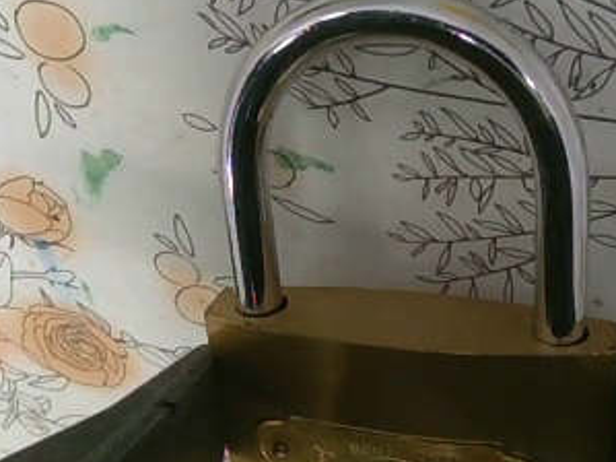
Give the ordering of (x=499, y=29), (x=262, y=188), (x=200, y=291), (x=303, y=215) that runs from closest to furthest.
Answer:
(x=499, y=29) → (x=262, y=188) → (x=303, y=215) → (x=200, y=291)

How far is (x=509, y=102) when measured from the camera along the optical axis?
0.339 ft

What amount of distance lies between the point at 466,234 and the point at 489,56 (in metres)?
0.04

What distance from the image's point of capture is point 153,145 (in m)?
0.15

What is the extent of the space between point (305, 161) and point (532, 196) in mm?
39

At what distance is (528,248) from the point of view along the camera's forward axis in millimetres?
135

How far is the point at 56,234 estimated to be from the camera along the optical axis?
0.17 metres

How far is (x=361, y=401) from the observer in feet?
0.41

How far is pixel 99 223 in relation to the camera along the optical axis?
0.17m

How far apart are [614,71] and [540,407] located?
0.159 ft

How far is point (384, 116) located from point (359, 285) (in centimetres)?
3.7

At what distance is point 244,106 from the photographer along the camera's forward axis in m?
0.12

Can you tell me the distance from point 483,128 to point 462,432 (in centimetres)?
4.7

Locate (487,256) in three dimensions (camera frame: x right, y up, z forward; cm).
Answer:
(3.1, -0.4, 13.9)

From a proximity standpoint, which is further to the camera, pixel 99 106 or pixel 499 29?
pixel 99 106

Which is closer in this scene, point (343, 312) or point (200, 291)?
point (343, 312)

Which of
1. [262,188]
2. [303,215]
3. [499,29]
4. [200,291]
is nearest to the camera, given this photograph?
[499,29]

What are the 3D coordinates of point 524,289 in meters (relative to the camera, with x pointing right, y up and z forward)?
(0.038, -0.010, 0.140)

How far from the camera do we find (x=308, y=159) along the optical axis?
140 millimetres

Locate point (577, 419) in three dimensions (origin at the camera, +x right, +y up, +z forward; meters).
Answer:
(0.040, -0.028, 0.116)

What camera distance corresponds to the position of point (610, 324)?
0.393 ft

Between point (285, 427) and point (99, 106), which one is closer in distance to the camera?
point (285, 427)

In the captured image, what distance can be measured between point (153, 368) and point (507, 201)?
9.9 centimetres
